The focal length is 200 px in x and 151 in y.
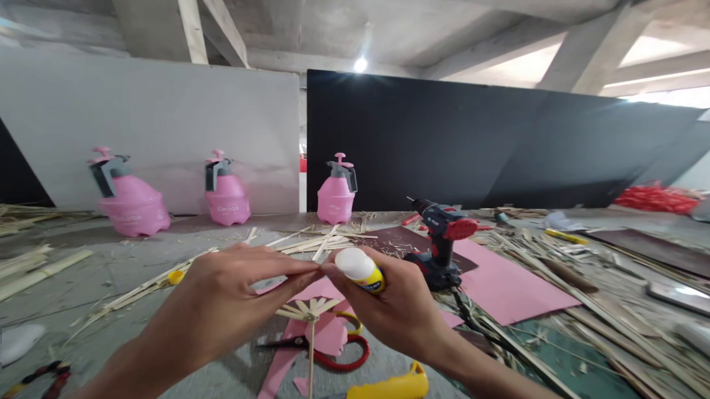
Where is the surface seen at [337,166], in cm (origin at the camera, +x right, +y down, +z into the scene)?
(-5.8, -13.7, 63.5)

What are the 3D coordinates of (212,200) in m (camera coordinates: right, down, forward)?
(-0.435, 0.002, 0.549)

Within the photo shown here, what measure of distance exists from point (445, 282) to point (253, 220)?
0.622 m

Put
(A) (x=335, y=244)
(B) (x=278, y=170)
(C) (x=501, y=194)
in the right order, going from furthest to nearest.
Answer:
(C) (x=501, y=194) > (B) (x=278, y=170) > (A) (x=335, y=244)

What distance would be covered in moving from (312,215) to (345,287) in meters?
0.627

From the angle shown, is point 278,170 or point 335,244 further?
point 278,170

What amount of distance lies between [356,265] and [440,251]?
1.116 feet

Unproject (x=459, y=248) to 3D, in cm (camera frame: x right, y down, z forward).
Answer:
(29.8, 19.0, 62.0)

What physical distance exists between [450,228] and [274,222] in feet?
1.817

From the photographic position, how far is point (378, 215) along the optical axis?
837 millimetres

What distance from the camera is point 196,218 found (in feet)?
2.104

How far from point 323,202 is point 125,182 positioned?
0.542m

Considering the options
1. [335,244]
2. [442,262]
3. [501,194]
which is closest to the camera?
[442,262]

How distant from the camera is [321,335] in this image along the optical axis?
294 mm

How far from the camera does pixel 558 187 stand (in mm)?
1066

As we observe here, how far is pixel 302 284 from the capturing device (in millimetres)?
156

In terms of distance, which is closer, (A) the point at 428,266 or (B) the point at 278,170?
(A) the point at 428,266

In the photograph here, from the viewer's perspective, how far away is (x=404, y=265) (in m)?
0.161

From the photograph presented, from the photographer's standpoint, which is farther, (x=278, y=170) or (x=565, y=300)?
(x=278, y=170)

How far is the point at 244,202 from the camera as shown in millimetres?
609

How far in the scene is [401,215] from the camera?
0.863 metres

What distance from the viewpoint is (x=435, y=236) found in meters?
0.414

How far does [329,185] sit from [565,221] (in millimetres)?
898
